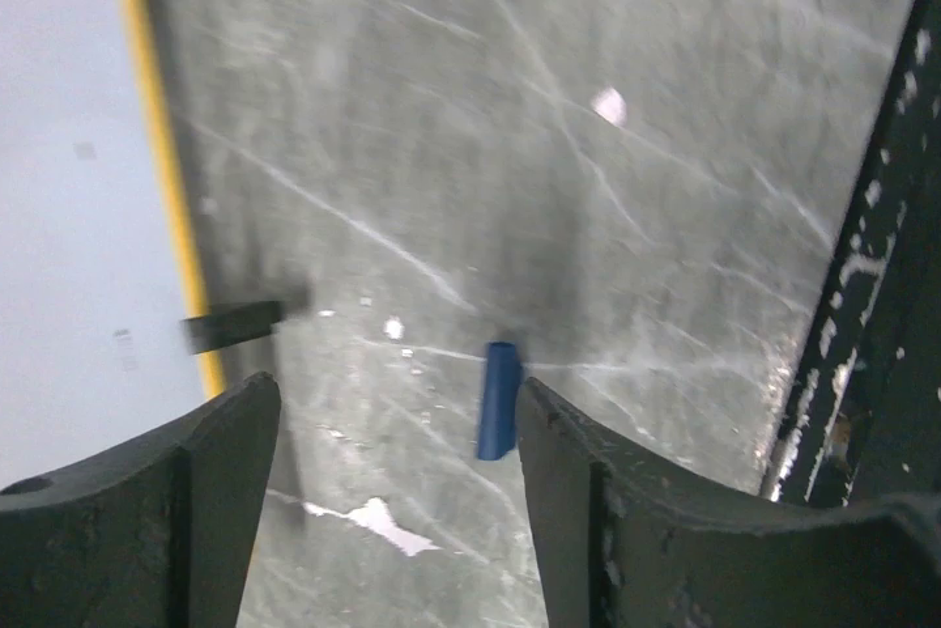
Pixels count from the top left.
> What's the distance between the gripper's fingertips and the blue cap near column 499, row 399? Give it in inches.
2.6
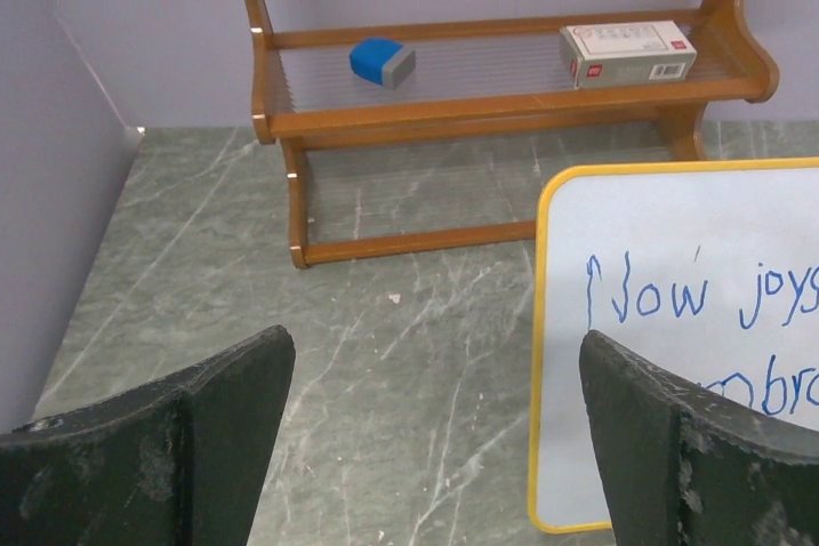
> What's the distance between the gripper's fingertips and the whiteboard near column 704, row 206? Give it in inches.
8.8
